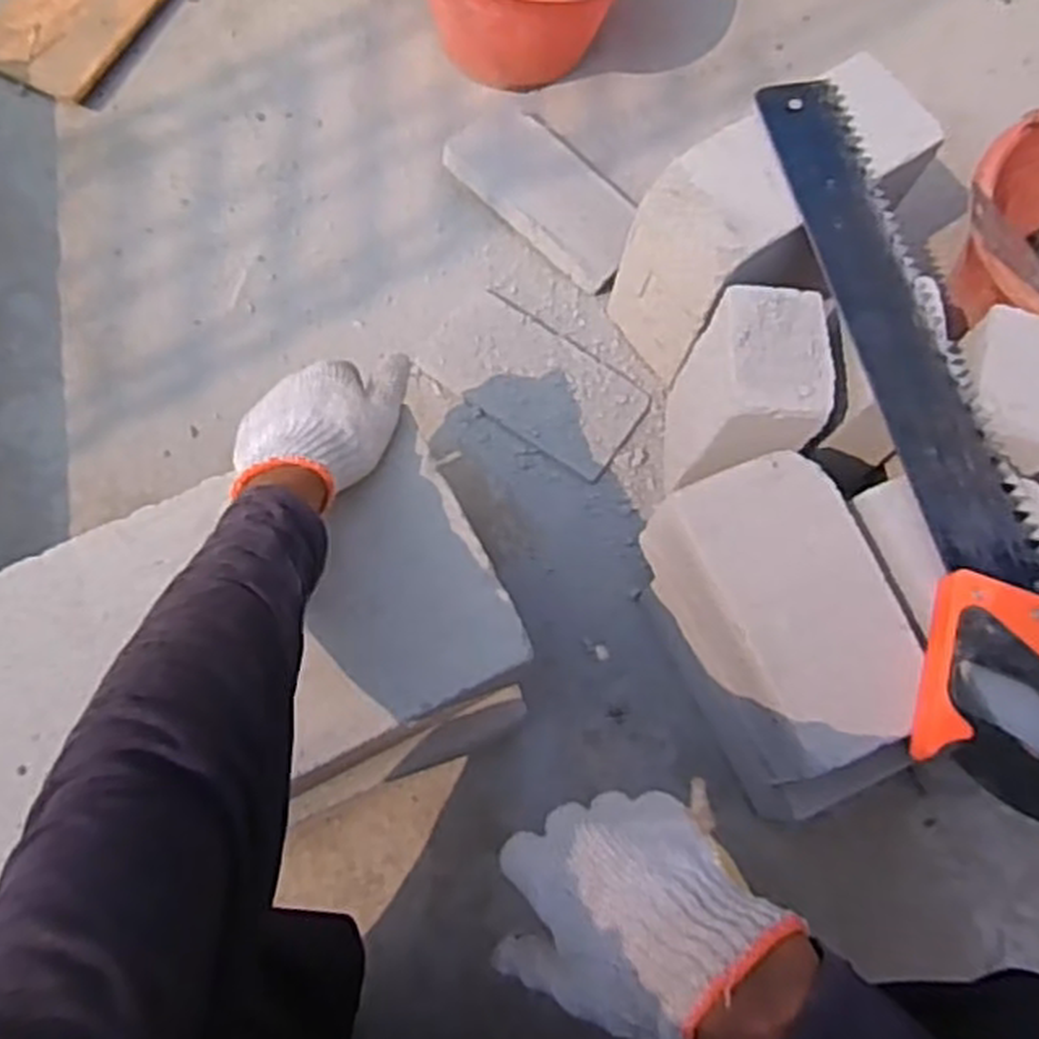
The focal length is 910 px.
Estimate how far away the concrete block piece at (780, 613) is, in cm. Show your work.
Endpoints: (703, 478), (869, 788)
Physical size ≈ 24.0 cm
Size in pixels = √((869 - 703)² + (788 - 478)²) = 352 px
Depth = focal length · physical size / size in pixels = 910 · 24.0 / 352 = 62.0 cm
